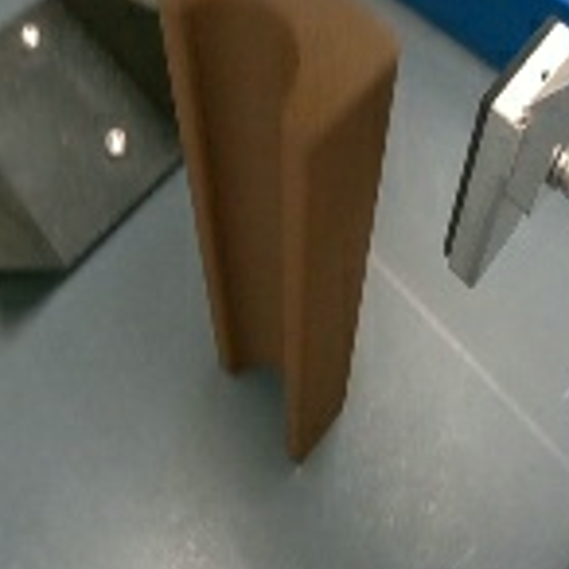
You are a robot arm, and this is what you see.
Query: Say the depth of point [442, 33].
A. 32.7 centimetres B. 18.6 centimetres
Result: A
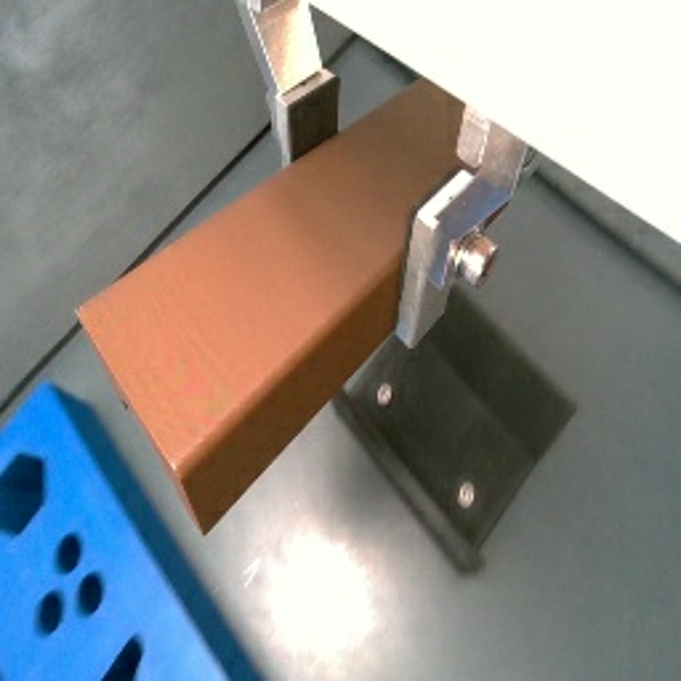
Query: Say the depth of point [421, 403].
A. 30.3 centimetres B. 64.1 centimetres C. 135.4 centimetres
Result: A
